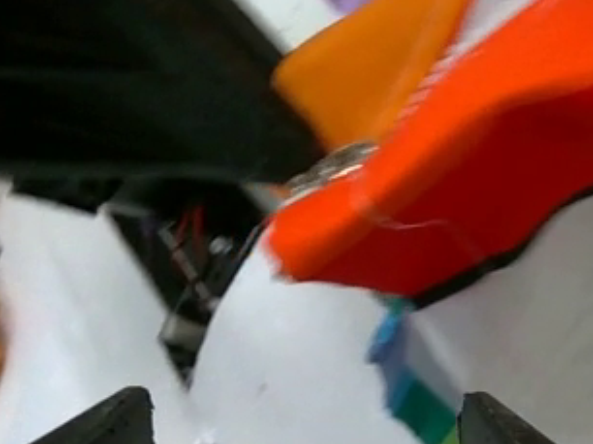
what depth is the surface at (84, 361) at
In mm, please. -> Along the camera's viewing axis, the surface at (84, 361) is 618 millimeters out.
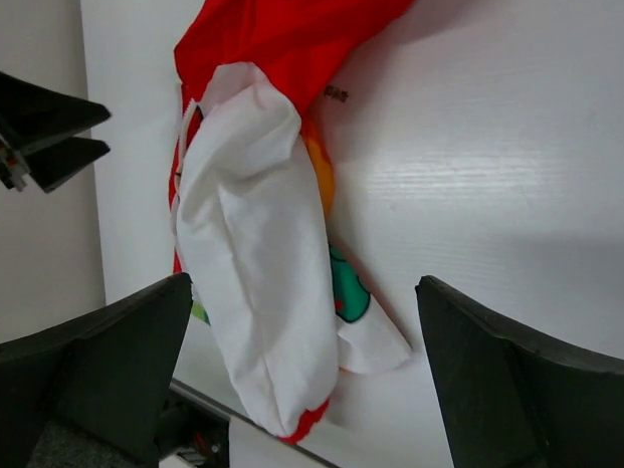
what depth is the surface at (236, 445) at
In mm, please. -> Along the camera's viewing axis, the surface at (236, 445) is 525 millimeters out.
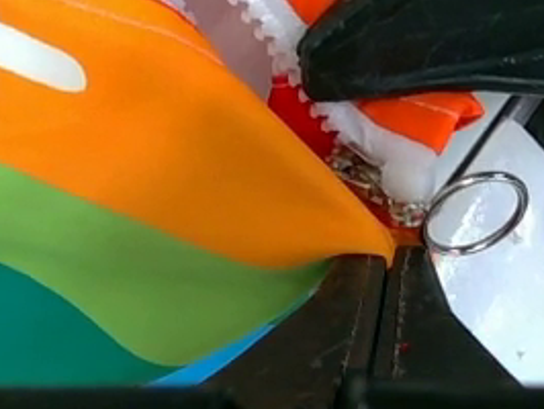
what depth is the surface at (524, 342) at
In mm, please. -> Along the camera's viewing axis, the surface at (524, 342) is 386 millimeters out.
